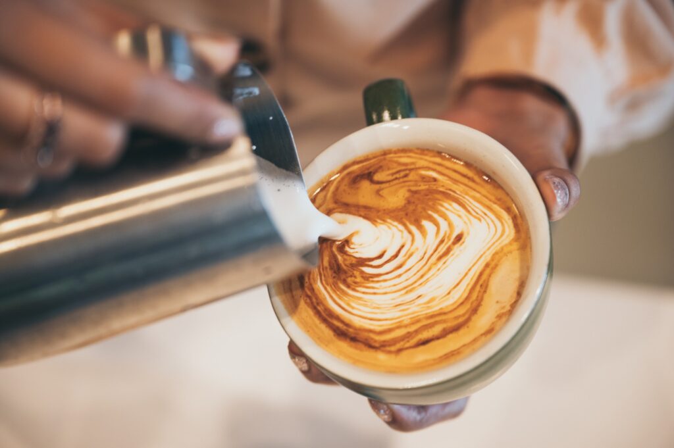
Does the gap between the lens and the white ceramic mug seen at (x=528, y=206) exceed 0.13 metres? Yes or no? Yes
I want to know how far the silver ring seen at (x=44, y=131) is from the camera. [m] 0.172 metres
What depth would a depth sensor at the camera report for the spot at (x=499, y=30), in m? 0.330 metres
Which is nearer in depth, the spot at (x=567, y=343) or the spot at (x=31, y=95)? The spot at (x=31, y=95)
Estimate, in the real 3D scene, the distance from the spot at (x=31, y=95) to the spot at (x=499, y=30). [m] 0.236 metres
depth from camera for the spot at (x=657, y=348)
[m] 0.318 metres
